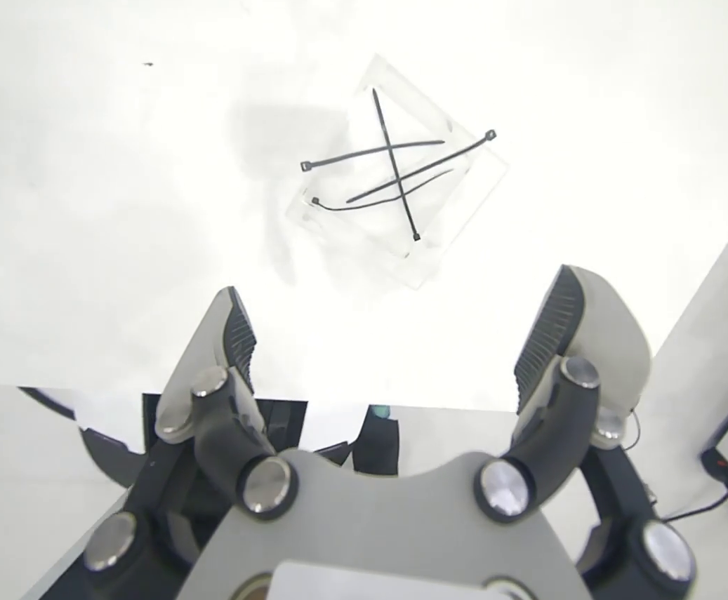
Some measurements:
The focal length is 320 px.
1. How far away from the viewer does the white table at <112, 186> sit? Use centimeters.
20 centimeters.
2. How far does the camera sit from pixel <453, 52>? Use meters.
0.17 meters.
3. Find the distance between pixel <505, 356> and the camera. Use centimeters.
29 centimeters.
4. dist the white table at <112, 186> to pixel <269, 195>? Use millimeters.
91 millimeters.
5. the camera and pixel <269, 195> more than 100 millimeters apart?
Yes.
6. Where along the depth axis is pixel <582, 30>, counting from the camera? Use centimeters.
16 centimeters.
